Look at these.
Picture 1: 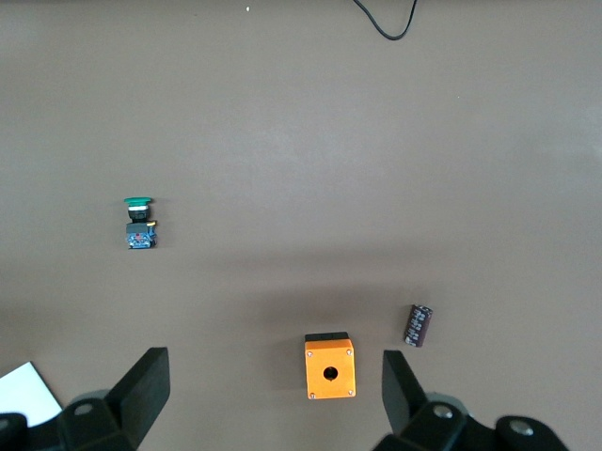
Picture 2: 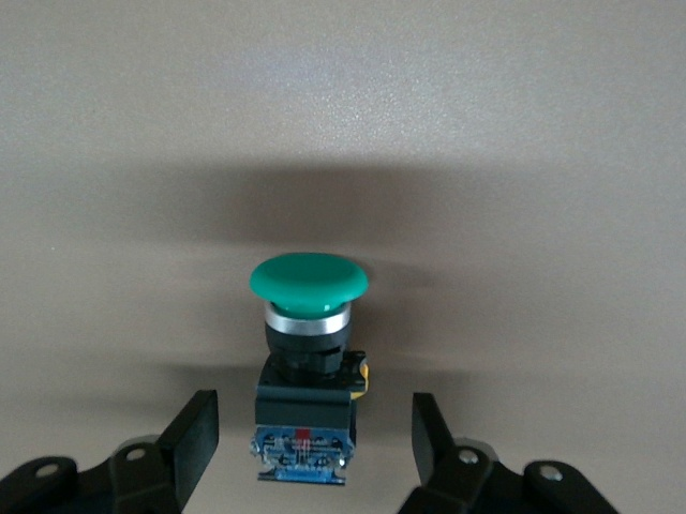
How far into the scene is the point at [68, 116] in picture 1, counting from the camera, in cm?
The point at [68, 116] in picture 1 has a depth from the camera of 56.1 cm.

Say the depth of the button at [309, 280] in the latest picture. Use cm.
In camera coordinates, the button at [309, 280] in the latest picture has a depth of 13.0 cm.

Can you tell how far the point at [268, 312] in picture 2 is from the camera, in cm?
The camera depth at the point at [268, 312] in picture 2 is 13.2 cm.

